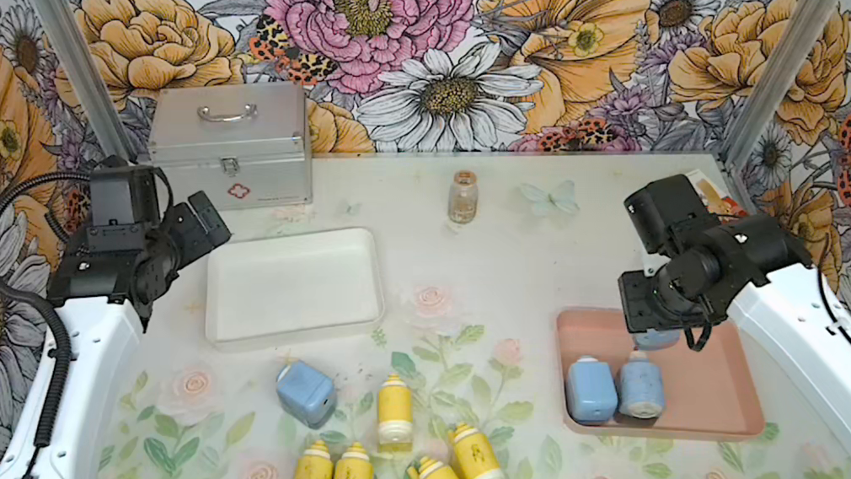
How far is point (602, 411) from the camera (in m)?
0.86
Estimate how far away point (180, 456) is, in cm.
87.7
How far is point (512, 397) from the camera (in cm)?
92.8
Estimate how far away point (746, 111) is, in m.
1.19
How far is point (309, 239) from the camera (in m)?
1.09
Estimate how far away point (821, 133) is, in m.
1.02
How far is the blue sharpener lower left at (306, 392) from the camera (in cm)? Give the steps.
Edge pixels: (277, 370), (334, 413)
Actual size ≈ 9.7 cm
Apparent size = √((334 - 277)² + (413 - 370)²) = 71 px
Focal length ≈ 640 px
Depth = focal length · actual size / apparent size = 640 · 9.7 / 71 = 87.4 cm
